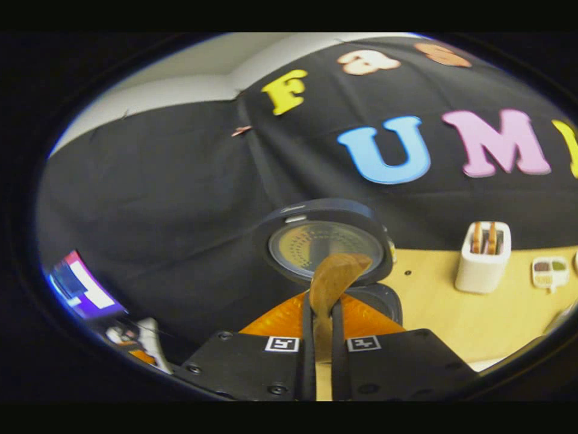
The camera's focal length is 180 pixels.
> What's the distance between point (412, 233) and the spoon near (335, 274)? Roughly is fine.
68 cm
> The spoon near (335, 274) is less than 20 cm from camera, true?
Yes
> Which is nearest the camera out of point (444, 214) and point (403, 208)?
Point (444, 214)
